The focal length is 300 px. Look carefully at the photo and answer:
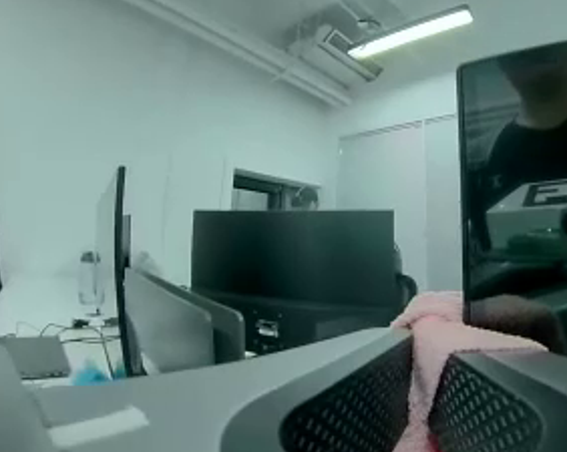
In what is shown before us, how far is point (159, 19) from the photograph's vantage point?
2.55 m

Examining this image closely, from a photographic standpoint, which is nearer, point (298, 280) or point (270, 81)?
point (298, 280)

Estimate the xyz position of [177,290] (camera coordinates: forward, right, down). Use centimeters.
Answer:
(87.2, -28.4, 17.0)

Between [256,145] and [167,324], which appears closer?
[167,324]

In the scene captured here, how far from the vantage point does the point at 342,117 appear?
357.2cm

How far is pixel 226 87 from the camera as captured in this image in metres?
2.98

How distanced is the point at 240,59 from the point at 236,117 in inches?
24.84

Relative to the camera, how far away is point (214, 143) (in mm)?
2959

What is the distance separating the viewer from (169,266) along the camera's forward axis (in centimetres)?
274.3

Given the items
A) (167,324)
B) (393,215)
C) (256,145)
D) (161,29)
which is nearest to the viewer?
(393,215)

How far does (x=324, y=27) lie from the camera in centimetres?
267.4

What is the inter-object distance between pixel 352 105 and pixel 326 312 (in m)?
3.26

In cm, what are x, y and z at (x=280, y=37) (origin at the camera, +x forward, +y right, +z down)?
(317.0, -17.6, -208.0)

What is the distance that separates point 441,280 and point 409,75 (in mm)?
2202

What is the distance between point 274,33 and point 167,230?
7.504 feet

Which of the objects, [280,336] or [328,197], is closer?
[280,336]

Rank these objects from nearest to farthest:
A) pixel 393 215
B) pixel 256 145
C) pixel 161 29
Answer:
pixel 393 215
pixel 161 29
pixel 256 145

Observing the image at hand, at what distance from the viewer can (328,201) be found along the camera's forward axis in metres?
3.64

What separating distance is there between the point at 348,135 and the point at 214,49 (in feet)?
5.68

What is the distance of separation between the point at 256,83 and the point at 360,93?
1.22 metres

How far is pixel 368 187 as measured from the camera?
3.19 metres

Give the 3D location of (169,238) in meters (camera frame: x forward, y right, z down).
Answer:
(2.750, -0.955, 0.110)

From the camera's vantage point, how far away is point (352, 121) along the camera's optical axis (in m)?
3.43
